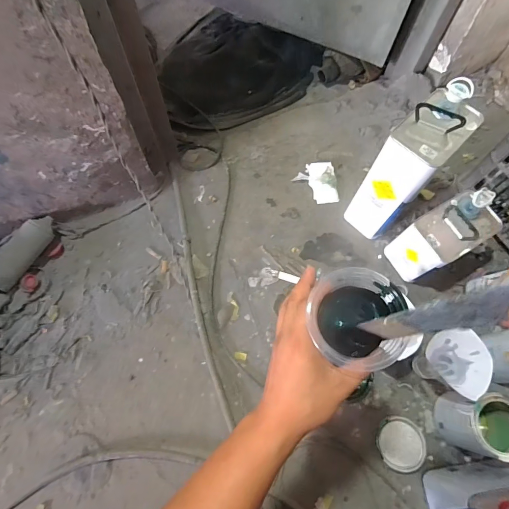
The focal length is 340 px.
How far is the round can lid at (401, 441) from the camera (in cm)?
68.1
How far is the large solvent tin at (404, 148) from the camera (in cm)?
73.4
